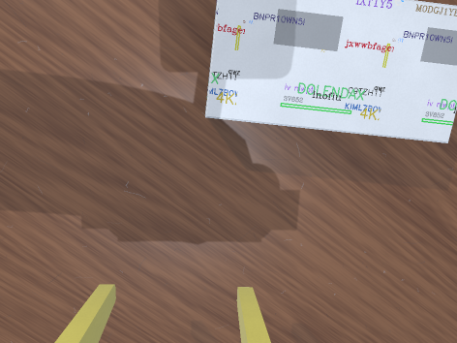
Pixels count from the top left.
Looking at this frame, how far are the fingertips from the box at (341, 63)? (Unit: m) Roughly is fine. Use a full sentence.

The box lies roughly 0.13m from the fingertips.

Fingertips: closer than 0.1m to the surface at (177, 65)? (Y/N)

N.

